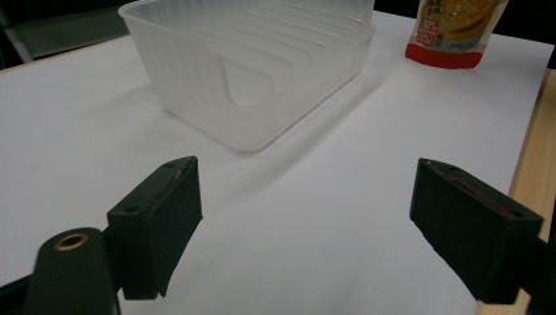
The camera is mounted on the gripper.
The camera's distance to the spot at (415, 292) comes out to 16 centimetres.
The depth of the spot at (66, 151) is 24 centimetres.
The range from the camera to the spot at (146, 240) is 6 centimetres.
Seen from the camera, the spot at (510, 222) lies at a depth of 6 centimetres.
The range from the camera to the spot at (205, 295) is 16 centimetres.
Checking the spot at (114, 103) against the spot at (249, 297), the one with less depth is the spot at (249, 297).
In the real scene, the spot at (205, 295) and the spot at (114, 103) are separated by 23 centimetres, point to point.
